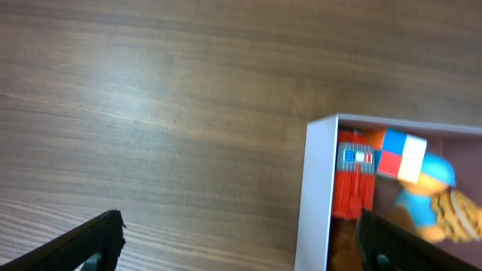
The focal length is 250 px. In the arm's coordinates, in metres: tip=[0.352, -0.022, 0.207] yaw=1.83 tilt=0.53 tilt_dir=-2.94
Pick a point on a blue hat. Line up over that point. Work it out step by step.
Blue hat: at (437, 168)
Where the gripper would land: (235, 174)
Gap right in the image: about 0.230 m
Gap up in the image: about 0.012 m
Image right, in the arm's axes = (cos(yaw), sin(yaw)) = (cos(1.83), sin(1.83)) = (-0.256, 0.967)
Image up, in the arm's axes = (-sin(yaw), cos(yaw)) = (-0.967, -0.256)
Move = gap right * image right + gap up * image up = 0.230 * (-0.256, 0.967) + 0.012 * (-0.967, -0.256) = (-0.070, 0.219) m
Target = tip + move = (0.352, -0.022) + (-0.070, 0.219) = (0.282, 0.197) m
Length of the move = sqrt((-0.070)^2 + 0.219^2) = 0.230 m
Lined up before moving (within 0.02 m)? 0.230 >= 0.02, so no
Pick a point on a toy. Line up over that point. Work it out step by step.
Toy: at (401, 147)
Where the gripper would land: (235, 174)
Gap right in the image: about 0.185 m
Gap up in the image: about 0.034 m
Image right, in the arm's axes = (cos(yaw), sin(yaw)) = (cos(1.83), sin(1.83)) = (-0.256, 0.967)
Image up, in the arm's axes = (-sin(yaw), cos(yaw)) = (-0.967, -0.256)
Move = gap right * image right + gap up * image up = 0.185 * (-0.256, 0.967) + 0.034 * (-0.967, -0.256) = (-0.080, 0.170) m
Target = tip + move = (0.352, -0.022) + (-0.080, 0.170) = (0.272, 0.148) m
Length of the move = sqrt((-0.080)^2 + 0.170^2) = 0.188 m
Lined up before moving (within 0.02 m)? 0.188 >= 0.02, so no
